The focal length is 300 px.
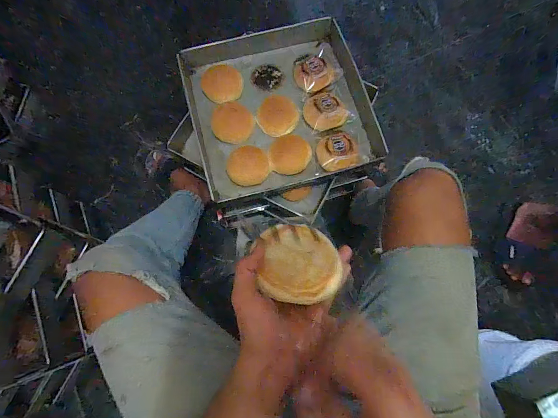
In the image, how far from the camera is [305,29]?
787 mm

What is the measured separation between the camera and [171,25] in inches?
28.14

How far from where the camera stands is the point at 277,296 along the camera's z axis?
296 mm

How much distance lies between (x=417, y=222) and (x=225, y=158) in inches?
18.31

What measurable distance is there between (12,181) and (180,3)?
529mm

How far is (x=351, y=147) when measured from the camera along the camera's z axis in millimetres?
692

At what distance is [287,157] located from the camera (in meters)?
0.709

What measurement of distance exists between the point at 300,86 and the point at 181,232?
46.7 centimetres

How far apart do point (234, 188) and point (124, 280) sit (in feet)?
1.096

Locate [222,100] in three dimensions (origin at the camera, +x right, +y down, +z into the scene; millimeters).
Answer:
(-143, -272, 752)

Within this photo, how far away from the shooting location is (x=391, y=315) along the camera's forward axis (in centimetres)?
40.4

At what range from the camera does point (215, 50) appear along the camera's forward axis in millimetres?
780

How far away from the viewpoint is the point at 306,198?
0.746 meters

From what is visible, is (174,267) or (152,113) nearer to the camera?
(174,267)

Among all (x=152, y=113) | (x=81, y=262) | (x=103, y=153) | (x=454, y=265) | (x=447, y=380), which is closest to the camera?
(x=447, y=380)

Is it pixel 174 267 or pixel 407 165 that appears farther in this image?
pixel 174 267

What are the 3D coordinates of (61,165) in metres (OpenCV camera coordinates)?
(-0.449, -0.091, 0.618)

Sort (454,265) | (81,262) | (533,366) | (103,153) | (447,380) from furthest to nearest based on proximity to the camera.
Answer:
1. (103,153)
2. (533,366)
3. (81,262)
4. (454,265)
5. (447,380)

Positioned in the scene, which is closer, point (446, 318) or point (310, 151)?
point (446, 318)

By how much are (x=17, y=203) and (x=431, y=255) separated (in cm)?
70.9

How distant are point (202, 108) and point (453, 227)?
1.985 feet

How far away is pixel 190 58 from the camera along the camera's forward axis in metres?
0.759

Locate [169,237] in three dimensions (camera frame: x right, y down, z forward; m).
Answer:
(-0.226, 0.059, 0.620)
